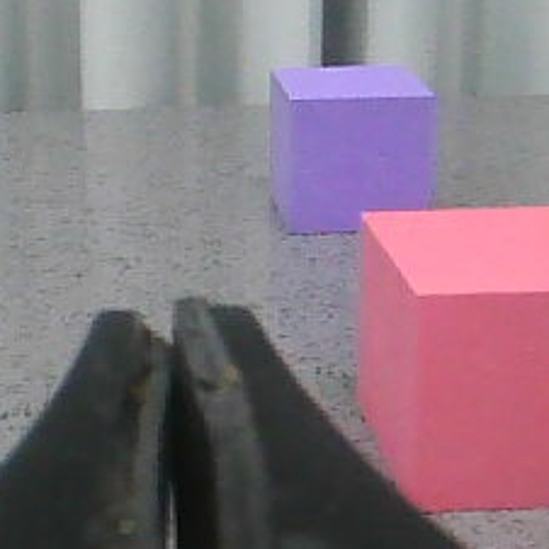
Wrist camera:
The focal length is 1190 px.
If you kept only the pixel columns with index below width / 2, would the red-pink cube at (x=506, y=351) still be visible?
no
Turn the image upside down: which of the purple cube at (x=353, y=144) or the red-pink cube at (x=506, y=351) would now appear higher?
the red-pink cube
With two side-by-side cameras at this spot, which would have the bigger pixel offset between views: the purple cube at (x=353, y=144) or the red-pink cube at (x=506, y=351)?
the red-pink cube
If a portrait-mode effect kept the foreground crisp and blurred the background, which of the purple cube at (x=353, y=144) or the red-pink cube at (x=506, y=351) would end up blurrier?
the purple cube
